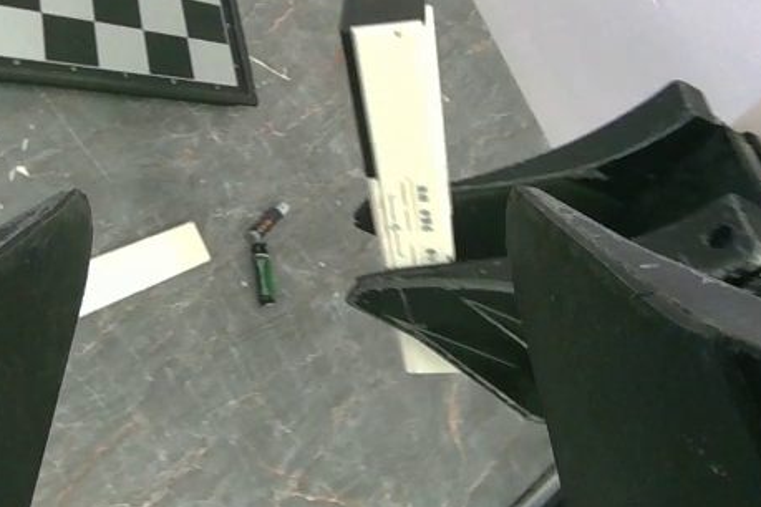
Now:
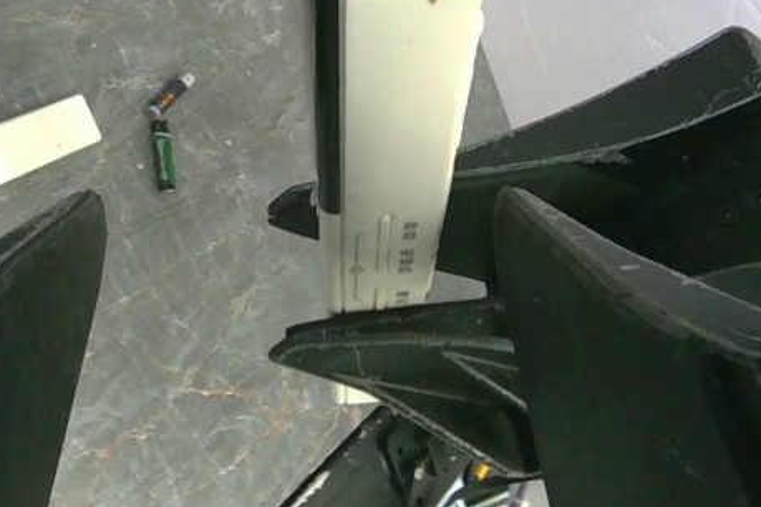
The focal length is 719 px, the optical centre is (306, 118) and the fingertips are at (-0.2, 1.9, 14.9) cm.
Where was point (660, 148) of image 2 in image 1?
[627, 166]
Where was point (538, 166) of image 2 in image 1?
[538, 180]
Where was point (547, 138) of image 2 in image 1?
[548, 163]
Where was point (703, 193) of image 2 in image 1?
[665, 199]
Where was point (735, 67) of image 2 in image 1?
[672, 105]
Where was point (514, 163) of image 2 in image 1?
[520, 179]
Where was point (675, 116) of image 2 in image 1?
[633, 142]
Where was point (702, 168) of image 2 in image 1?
[663, 181]
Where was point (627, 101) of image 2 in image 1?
[604, 136]
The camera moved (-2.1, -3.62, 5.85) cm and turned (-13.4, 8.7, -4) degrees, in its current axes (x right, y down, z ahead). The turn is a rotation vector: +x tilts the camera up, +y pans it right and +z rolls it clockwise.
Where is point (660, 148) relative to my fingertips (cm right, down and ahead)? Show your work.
Same point in image 1: (627, 166)
Lens distortion: small
Corrected for the turn = (627, 166) rotated by (13.4, -8.7, 4) degrees = (507, 16)
Disparity in x = 507 - 660 = -153 px
Pixels from centre = 507 - 306 = 201 px
Depth = (focal length × move right - pixels from centre × move ahead) / disparity = (719 × (-2.1) - 201 × 5.85) / (-153) = (-1509.9 - 1175.85) / (-153) = -2685.75 / (-153) = 17.6 cm
Right of the camera = (x - centre x) × depth / focal length = (660 - 306) × 17.6 / 719 = 8.7 cm
Down from the camera = (y - centre y) × depth / focal length = (148 - 118) × 17.6 / 719 = 0.7 cm
From the fingertips = (right, down, depth) - fingertips = (8.7, 0.7, 17.6) - (-0.2, 1.9, 14.9) = (8.9, -1.2, 2.7) cm
Is that point where the fingertips would close? no
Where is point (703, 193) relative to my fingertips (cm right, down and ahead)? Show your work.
Same point in image 1: (665, 199)
Lens distortion: small
Corrected for the turn = (665, 199) rotated by (13.4, -8.7, 4) degrees = (536, 50)
Disparity in x = 536 - 703 = -167 px
Pixels from centre = 536 - 306 = 230 px
Depth = (focal length × move right - pixels from centre × move ahead) / disparity = (719 × (-2.1) - 230 × 5.85) / (-167) = (-1509.9 - 1345.5) / (-167) = -2855.4 / (-167) = 17.1 cm
Right of the camera = (x - centre x) × depth / focal length = (703 - 306) × 17.1 / 719 = 9.4 cm
Down from the camera = (y - centre y) × depth / focal length = (193 - 118) × 17.1 / 719 = 1.8 cm
From the fingertips = (right, down, depth) - fingertips = (9.4, 1.8, 17.1) - (-0.2, 1.9, 14.9) = (9.6, -0.1, 2.2) cm
Is that point where the fingertips would close? no
